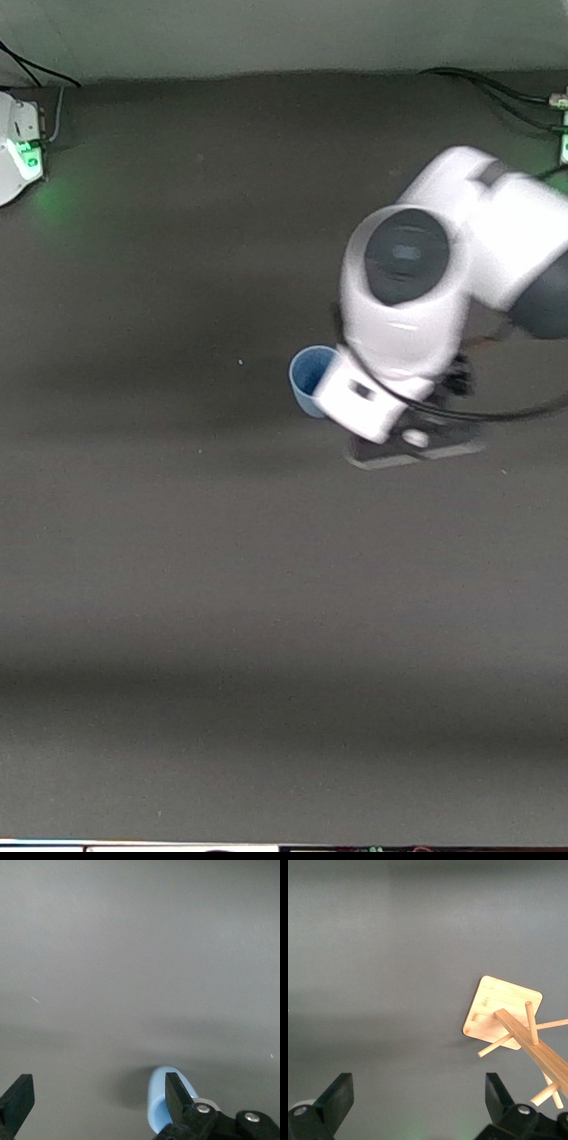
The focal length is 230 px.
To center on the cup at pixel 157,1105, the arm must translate right.
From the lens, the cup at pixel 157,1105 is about 33.7 cm away.
